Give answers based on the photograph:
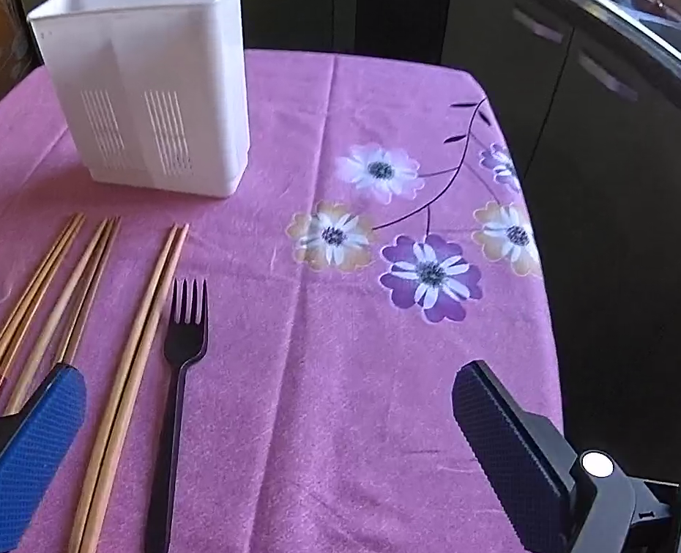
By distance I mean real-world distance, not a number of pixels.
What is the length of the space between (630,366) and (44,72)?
984 millimetres

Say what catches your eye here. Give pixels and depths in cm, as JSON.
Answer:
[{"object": "black fork", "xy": [179, 386], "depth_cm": 25.0}]

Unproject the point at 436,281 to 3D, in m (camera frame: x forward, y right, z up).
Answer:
(0.314, 0.068, -0.004)

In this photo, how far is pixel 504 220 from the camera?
356 millimetres

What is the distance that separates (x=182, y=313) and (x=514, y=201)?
0.286 meters

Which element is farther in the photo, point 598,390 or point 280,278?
point 598,390

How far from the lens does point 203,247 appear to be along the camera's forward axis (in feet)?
1.039

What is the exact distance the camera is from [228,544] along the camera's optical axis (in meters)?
0.201

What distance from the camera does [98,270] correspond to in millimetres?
295

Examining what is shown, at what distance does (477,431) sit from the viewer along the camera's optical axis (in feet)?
0.330

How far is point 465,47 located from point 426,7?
0.683 feet

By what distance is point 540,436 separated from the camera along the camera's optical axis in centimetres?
8.1

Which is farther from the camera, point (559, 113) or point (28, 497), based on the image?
point (559, 113)

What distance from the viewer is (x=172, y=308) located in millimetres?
284

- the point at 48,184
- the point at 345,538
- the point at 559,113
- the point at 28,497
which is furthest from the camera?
the point at 559,113

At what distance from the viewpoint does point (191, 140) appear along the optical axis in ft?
0.990

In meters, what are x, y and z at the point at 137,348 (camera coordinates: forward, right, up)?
(0.261, -0.126, -0.047)

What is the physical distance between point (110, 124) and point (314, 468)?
27.0 cm
